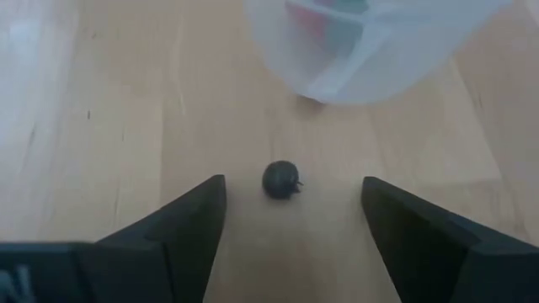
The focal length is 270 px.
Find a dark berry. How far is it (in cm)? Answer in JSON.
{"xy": [280, 178], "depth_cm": 10.9}
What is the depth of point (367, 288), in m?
0.098
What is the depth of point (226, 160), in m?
0.116
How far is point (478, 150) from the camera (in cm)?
11.6
